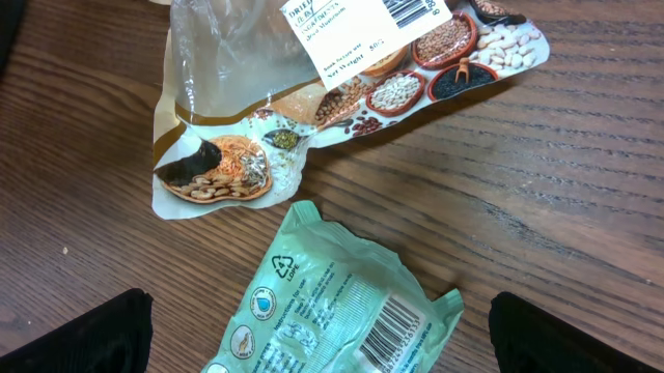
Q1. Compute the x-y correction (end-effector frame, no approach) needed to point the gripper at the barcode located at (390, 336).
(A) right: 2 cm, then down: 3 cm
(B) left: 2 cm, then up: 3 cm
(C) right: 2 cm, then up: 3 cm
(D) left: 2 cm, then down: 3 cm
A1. (A)

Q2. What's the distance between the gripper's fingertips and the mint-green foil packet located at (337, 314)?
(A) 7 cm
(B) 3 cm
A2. (B)

